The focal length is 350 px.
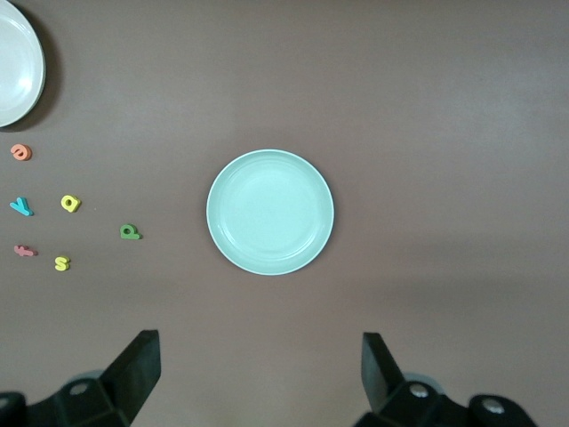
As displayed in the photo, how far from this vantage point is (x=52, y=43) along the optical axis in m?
0.53

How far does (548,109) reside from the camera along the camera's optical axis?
51.6cm

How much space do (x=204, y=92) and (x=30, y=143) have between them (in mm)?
302

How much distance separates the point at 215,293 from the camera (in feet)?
1.92

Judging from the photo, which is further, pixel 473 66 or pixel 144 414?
pixel 144 414

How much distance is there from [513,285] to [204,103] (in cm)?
57.9

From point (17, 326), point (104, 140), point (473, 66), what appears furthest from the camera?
point (17, 326)

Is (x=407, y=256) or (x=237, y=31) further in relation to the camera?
(x=407, y=256)

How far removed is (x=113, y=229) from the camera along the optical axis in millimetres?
576

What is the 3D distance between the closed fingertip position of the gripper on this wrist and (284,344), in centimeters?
46.0

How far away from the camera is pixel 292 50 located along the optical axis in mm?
520

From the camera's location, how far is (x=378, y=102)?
0.53 m

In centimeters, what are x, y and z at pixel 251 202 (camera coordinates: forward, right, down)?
(55.2, -5.7, -2.0)

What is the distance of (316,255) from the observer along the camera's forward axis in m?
0.54

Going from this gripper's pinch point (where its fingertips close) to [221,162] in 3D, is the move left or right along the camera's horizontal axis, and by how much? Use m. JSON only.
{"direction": "left", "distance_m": 0.093}

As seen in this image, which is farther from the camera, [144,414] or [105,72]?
[144,414]

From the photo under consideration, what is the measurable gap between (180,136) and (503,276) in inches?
22.40

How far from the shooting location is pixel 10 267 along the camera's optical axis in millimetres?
594

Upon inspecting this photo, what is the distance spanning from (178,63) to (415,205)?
433mm

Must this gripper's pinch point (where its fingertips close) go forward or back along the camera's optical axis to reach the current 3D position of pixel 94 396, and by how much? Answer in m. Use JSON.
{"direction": "back", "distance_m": 0.060}

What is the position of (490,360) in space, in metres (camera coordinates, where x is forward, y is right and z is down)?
(0.579, 0.346, 0.248)

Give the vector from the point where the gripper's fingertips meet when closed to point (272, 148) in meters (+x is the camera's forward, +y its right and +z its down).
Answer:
(0.380, -0.012, -0.165)

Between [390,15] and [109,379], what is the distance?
1.864 ft

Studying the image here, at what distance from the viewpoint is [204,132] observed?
544 millimetres

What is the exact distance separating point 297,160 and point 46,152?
41.4 cm

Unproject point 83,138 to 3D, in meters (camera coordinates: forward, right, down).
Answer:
(0.555, -0.331, -0.125)

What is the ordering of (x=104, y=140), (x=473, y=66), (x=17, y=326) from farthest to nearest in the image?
1. (x=17, y=326)
2. (x=104, y=140)
3. (x=473, y=66)
